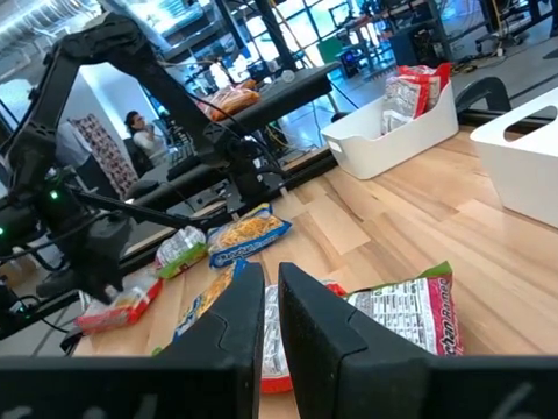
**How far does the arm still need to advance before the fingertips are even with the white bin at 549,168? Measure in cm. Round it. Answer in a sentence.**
Only counting the approach direction, the white bin at 549,168 is forward of the fingertip plane by 20 cm.

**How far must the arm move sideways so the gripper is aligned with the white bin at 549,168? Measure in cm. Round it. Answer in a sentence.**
Seen from the wrist camera, the white bin at 549,168 is offset from the fingertips by 24 cm right.

